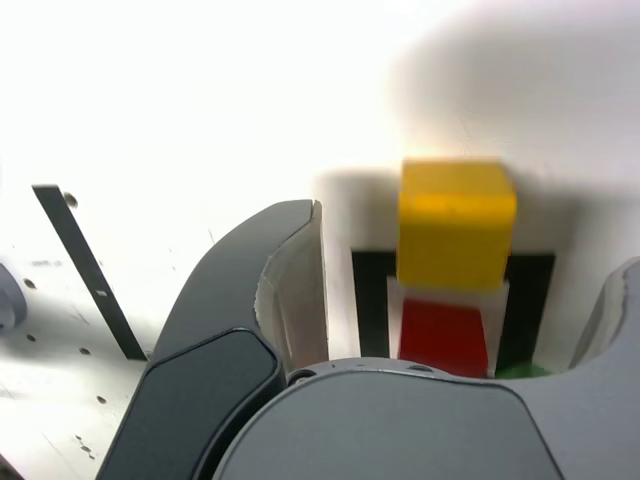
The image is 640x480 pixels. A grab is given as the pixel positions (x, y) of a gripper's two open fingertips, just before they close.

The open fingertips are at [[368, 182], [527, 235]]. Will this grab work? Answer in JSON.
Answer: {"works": true}

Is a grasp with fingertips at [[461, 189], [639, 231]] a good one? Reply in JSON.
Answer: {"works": false, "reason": "finger_hits_object"}

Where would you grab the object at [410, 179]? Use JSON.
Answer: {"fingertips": [[375, 206], [525, 214]]}

